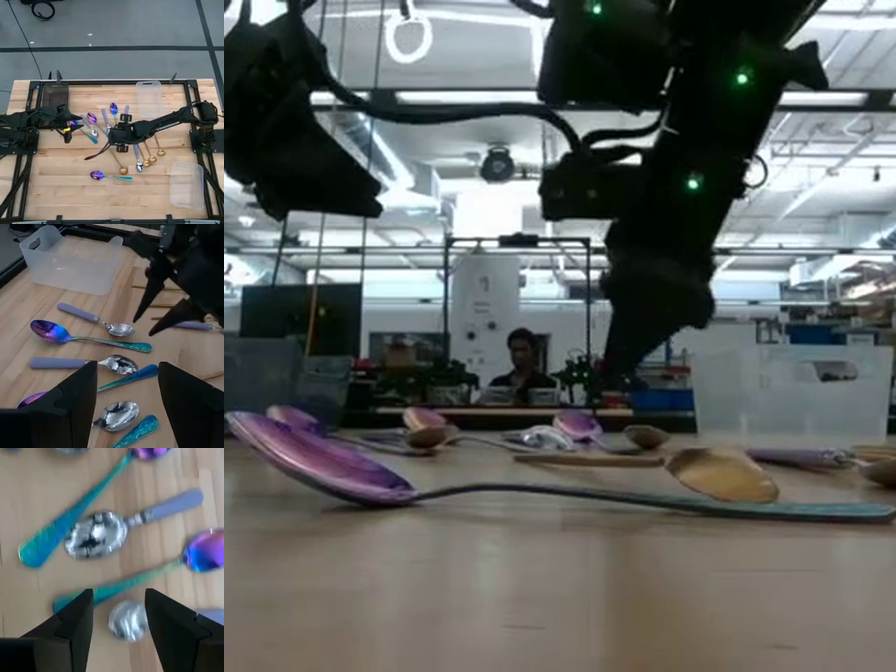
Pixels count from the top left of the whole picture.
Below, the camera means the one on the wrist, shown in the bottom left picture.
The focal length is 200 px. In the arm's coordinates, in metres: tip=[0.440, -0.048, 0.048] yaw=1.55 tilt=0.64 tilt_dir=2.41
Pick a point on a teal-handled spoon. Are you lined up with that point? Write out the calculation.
Teal-handled spoon: at (154, 571)
Where the gripper would land if lowered straight down: (87, 591)
Offset right in the picture ≈ 0.067 m
Offset up in the picture ≈ 0.017 m
Picture right, in the arm's axes = (cos(yaw), sin(yaw)) = (cos(1.55), sin(1.55)) = (0.021, 1.000)
Picture up, in the arm's axes = (-sin(yaw), cos(yaw)) = (-1.000, 0.021)
Move = offset right × picture right + offset up × picture up = 0.067 × (0.021, 1.000) + 0.017 × (-1.000, 0.021) = (-0.016, 0.067) m
Goal = tip + move = (0.440, -0.048) + (-0.016, 0.067) = (0.424, 0.019) m
Length of the move = √((-0.016)² + 0.067²) = 0.069 m
Lined up (within 0.02 m)? 0.069 ≥ 0.02, so no
